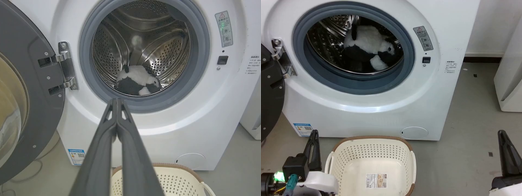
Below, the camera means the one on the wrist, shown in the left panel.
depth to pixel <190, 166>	55 centimetres
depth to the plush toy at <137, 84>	62 centimetres
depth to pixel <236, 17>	30 centimetres
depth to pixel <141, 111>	44 centimetres
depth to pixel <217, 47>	34 centimetres
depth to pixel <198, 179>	42 centimetres
